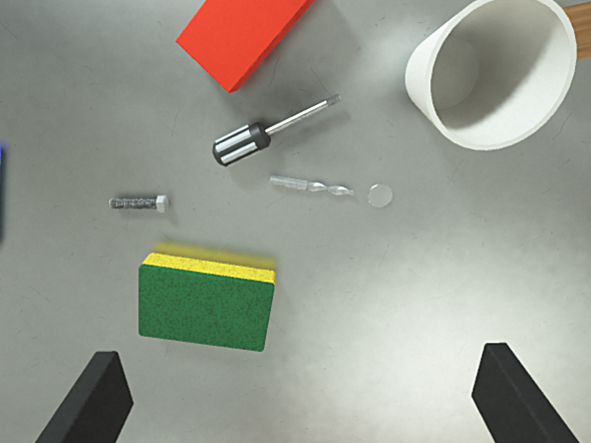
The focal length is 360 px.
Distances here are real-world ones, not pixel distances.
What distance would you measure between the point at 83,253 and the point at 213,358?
15.7 centimetres

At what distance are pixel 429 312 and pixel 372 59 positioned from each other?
0.751ft

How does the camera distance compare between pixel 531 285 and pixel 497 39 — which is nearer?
pixel 497 39

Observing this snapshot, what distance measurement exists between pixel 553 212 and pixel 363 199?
160 mm

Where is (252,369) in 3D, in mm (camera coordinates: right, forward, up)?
(-44, 368, -152)

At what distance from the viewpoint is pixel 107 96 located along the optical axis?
0.873 ft

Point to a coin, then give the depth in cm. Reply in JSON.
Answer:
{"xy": [379, 195], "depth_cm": 29.2}

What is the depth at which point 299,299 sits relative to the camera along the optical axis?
0.33m

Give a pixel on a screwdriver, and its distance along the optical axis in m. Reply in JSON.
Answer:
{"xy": [258, 135], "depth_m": 0.256}

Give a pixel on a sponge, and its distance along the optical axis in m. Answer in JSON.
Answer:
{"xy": [205, 302], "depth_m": 0.305}

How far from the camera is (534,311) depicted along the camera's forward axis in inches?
13.29

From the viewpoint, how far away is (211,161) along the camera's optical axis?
0.28 m

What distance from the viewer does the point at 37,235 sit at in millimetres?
310

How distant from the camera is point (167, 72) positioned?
259mm

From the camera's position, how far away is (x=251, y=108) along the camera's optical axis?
268 millimetres

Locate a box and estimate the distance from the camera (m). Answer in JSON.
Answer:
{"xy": [243, 28], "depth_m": 0.217}

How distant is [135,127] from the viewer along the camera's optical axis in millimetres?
274

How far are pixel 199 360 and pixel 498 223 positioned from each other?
0.31 m

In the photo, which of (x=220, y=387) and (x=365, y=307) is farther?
(x=220, y=387)

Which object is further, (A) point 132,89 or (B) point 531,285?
(B) point 531,285

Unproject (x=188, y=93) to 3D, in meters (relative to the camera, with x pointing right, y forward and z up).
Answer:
(-0.078, 0.265, 0.093)

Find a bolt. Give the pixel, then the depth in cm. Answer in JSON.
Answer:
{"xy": [141, 203], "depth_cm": 28.8}

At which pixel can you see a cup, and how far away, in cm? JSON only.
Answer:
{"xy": [495, 69], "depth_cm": 23.7}
